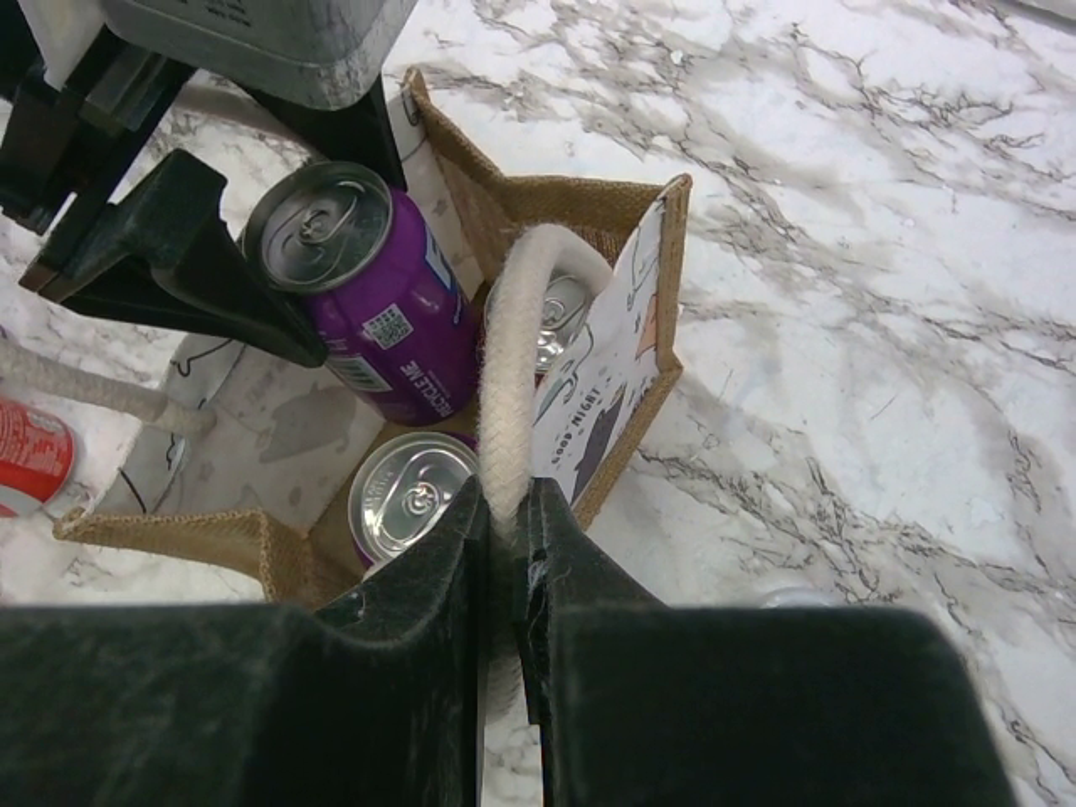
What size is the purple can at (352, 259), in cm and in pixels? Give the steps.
Actual size ~ 11.5 cm
Edges: (289, 175), (463, 406)
Apparent size = sqrt((463 - 289)**2 + (406 - 175)**2) = 289 px
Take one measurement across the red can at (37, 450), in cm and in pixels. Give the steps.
Actual size ~ 5.7 cm
Edges: (37, 411), (37, 508)
Apparent size = 508 - 411 = 97 px
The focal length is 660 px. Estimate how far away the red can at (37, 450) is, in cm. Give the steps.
Distance from the camera = focal length * actual size / apparent size = 660 * 5.7 / 97 = 38.8 cm
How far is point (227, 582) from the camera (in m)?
0.36
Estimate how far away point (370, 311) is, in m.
0.22
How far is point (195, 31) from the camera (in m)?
0.11
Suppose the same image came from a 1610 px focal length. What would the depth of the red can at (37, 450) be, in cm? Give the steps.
Distance from the camera = focal length * actual size / apparent size = 1610 * 5.7 / 97 = 94.6 cm
